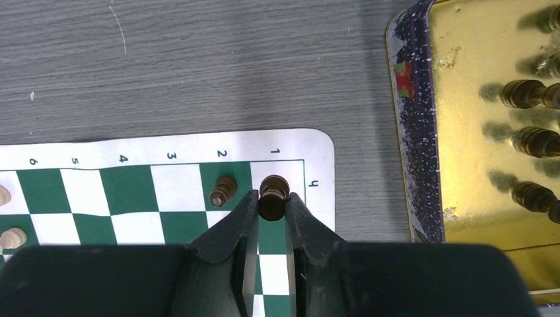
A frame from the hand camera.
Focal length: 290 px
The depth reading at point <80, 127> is 8.1 in.
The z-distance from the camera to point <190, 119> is 7.7 in.
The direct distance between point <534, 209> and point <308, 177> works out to 5.6 in.
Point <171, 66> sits 7.4 in from the camera.
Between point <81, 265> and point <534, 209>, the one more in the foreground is point <81, 265>.
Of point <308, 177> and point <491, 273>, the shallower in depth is point <491, 273>.
